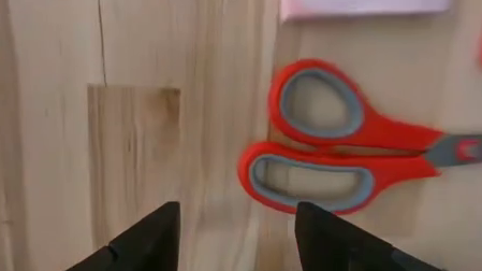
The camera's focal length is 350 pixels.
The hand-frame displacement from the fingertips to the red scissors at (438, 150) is 0.103 metres to the right, 0.000 metres up and 0.069 metres forward.
